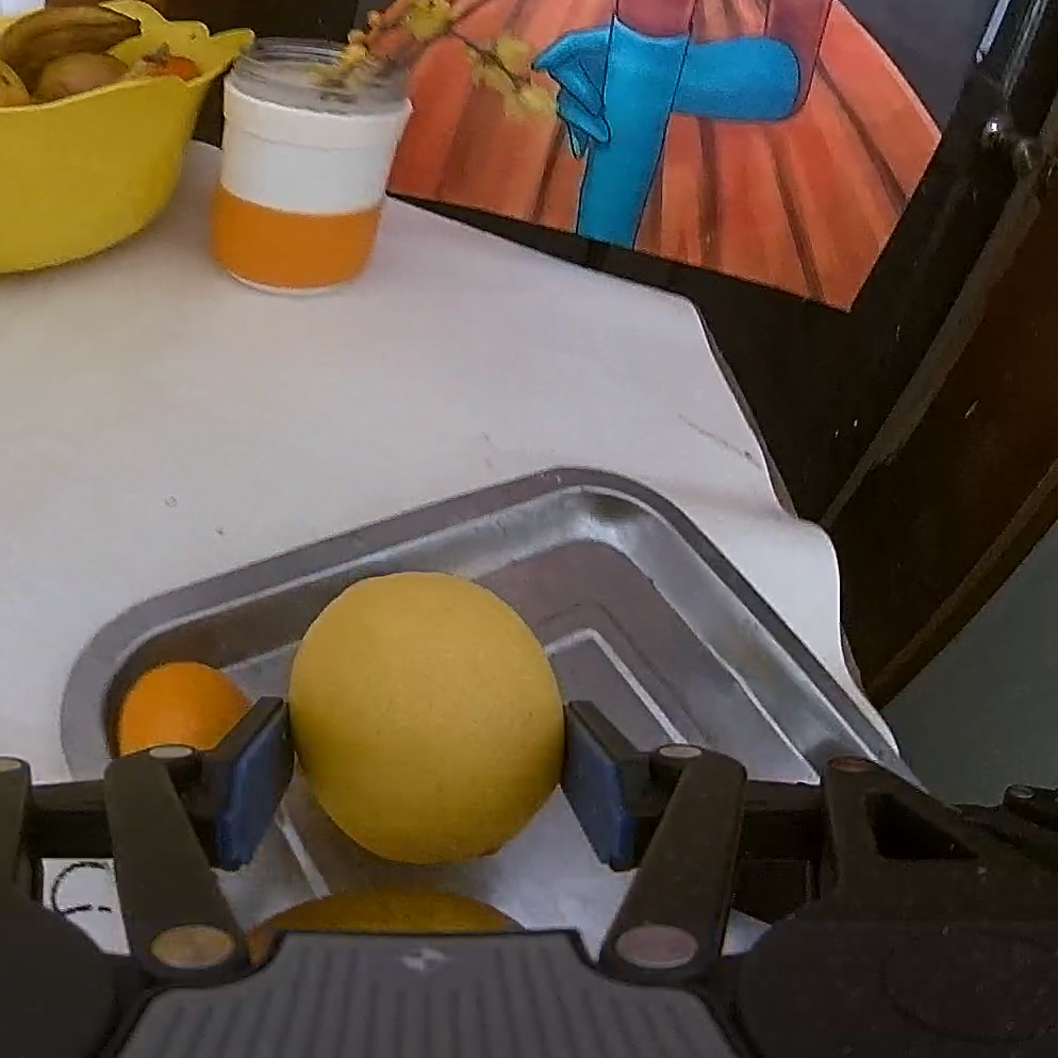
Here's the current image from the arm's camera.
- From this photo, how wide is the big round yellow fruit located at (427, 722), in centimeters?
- 4.8 centimeters
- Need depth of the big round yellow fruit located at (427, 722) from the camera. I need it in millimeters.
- 127 millimeters
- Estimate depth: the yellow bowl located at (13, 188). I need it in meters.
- 0.260 meters
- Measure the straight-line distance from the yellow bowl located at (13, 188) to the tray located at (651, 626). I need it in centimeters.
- 28.6 centimeters
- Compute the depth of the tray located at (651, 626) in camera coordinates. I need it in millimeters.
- 244 millimeters
